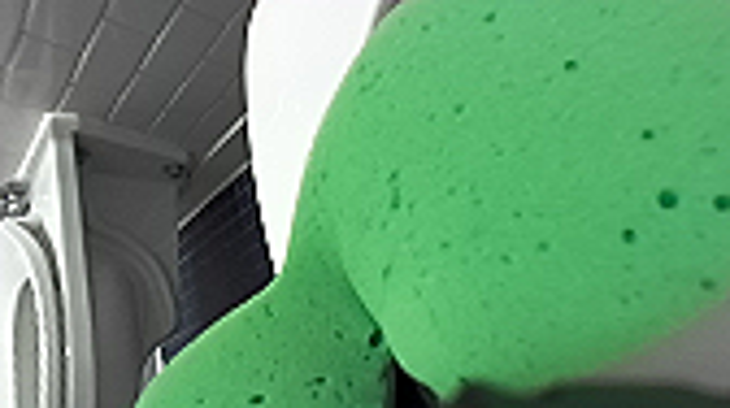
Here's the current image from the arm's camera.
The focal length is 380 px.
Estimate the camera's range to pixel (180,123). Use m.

0.812 meters

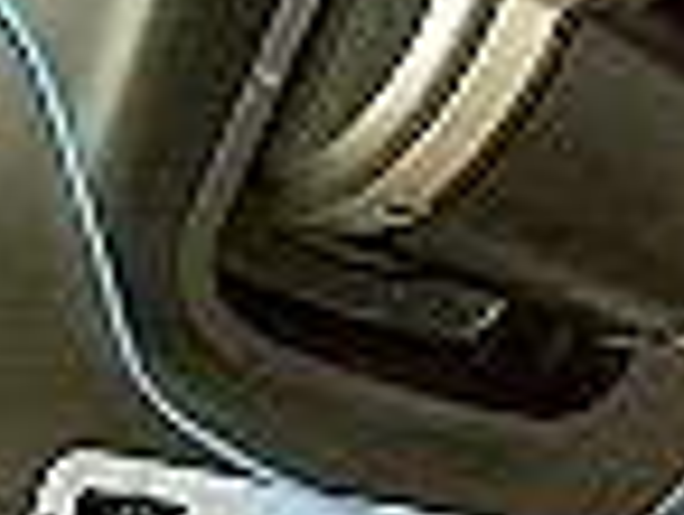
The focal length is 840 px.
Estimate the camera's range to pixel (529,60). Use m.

0.207 meters

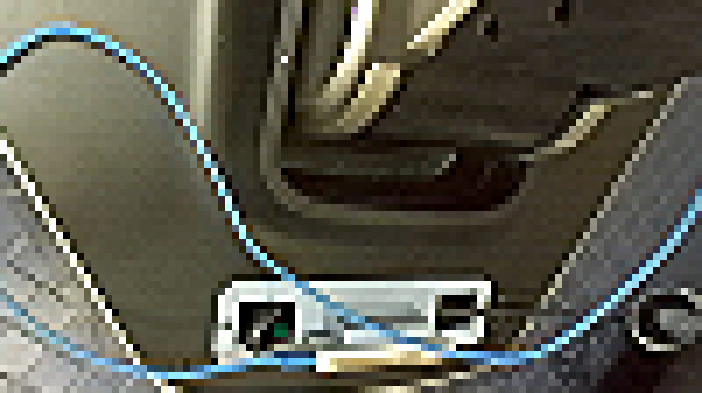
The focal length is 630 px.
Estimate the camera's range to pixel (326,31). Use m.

0.326 meters

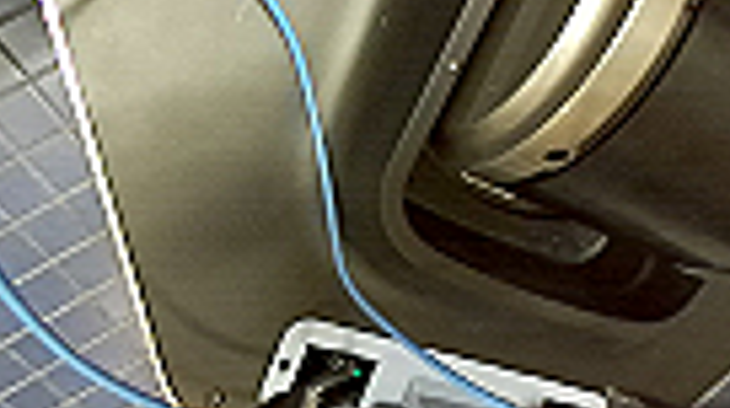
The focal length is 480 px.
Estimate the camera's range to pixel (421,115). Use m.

0.197 meters

